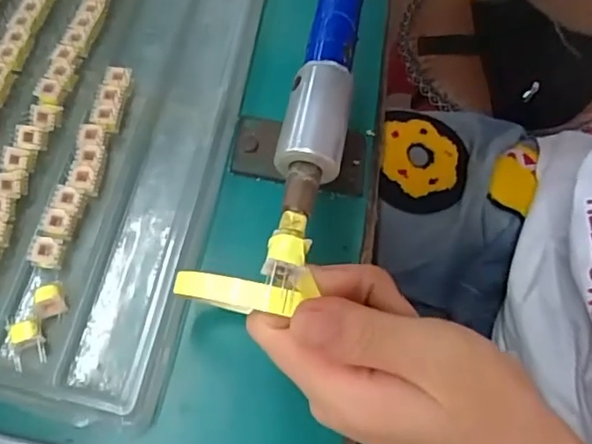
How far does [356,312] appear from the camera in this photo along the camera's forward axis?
0.205 meters

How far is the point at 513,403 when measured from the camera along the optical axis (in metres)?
0.229

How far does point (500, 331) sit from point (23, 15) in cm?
41.1

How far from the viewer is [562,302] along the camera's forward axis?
41.0cm

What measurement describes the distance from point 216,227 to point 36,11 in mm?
193

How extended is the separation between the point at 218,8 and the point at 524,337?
0.316m

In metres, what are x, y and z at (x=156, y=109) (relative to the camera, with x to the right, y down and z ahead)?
(-0.089, -0.071, 0.336)

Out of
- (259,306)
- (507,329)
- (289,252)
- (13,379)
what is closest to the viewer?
(289,252)

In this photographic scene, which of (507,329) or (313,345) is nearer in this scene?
(313,345)

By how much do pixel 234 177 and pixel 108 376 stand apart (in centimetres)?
13.2

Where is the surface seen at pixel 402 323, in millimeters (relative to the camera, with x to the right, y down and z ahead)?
(37, 36, 213)

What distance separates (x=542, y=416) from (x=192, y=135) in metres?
0.224

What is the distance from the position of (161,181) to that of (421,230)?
24.8 cm

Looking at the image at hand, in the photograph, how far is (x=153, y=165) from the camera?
0.323 m

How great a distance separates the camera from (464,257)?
488 millimetres

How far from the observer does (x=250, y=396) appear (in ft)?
0.957

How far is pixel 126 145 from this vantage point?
1.061 feet

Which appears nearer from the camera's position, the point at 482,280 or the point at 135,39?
the point at 135,39

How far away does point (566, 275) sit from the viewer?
419 millimetres

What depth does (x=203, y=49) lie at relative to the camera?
360 mm

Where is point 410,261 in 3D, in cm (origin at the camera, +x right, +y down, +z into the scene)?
(9.2, 3.1, 49.1)

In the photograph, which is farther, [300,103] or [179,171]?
[179,171]

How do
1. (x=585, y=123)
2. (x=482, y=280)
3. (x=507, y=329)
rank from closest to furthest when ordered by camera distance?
1. (x=507, y=329)
2. (x=482, y=280)
3. (x=585, y=123)
